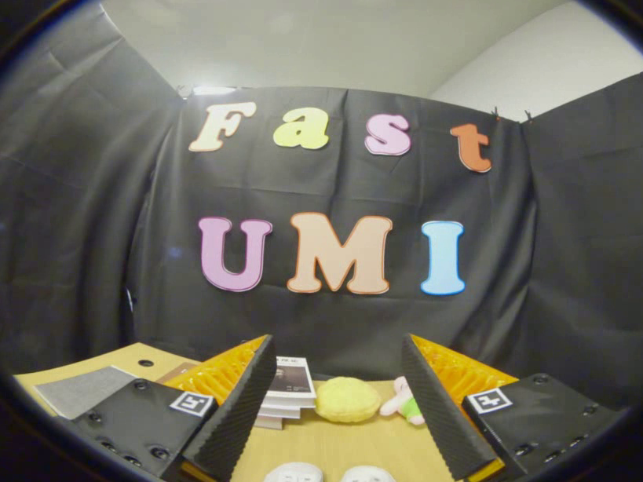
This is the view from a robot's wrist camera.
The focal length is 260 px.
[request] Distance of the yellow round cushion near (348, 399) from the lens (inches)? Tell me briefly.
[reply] About 19.2 inches.
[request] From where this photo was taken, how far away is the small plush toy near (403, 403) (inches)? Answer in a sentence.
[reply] I'd say 19.0 inches.
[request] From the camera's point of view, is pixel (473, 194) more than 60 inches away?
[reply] No.
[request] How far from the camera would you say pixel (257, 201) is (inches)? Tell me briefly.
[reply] 39.2 inches from the camera.
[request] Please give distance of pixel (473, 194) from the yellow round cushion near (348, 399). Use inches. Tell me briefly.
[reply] Just about 38.4 inches.
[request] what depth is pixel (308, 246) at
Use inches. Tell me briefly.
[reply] Roughly 37.8 inches.
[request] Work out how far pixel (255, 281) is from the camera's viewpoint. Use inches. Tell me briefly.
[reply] Looks like 37.9 inches.
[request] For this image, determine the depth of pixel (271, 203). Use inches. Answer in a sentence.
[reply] Pixel (271, 203) sits about 39.0 inches away.
